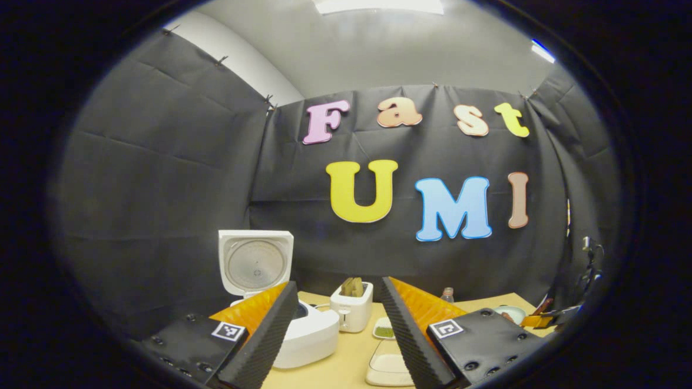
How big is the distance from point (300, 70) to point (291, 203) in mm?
2458

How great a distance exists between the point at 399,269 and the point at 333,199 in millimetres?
511

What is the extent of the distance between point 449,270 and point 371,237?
16.98 inches

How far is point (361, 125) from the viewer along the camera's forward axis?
1.016 m

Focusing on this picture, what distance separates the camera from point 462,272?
2.271 ft

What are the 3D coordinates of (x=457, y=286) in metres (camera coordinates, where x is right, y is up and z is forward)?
(0.541, -0.492, 0.684)

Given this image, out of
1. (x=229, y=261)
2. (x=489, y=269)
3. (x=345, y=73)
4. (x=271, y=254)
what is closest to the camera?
(x=229, y=261)

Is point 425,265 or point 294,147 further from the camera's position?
point 294,147

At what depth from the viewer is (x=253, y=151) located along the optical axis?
116.5cm

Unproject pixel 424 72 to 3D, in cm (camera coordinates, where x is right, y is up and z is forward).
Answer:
(105.5, 184.2, 181.1)

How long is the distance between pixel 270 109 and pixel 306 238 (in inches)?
47.82

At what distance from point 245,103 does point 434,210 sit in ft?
4.649

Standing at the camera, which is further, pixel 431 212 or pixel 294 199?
pixel 294 199

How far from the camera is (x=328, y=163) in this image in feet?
3.320

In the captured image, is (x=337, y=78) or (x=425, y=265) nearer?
(x=425, y=265)

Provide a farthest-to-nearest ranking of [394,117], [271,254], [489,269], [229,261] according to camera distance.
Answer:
[394,117], [489,269], [271,254], [229,261]

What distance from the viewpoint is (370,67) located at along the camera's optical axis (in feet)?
6.486

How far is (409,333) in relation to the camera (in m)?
0.068

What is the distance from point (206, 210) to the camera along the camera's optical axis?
777 mm

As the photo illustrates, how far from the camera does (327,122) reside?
109.8 cm

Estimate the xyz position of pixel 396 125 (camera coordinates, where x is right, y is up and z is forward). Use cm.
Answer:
(27.7, 43.1, 94.6)

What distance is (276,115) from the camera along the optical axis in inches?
50.85

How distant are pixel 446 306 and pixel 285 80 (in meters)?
3.208
